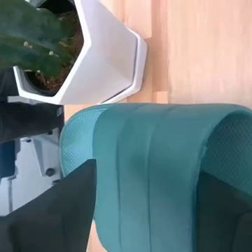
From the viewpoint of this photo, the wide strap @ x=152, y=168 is 0.108 m away.
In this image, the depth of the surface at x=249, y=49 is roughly 0.130 m.
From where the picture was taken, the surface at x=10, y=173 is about 1.332 m away.
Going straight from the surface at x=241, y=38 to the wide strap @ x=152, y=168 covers 0.091 m.
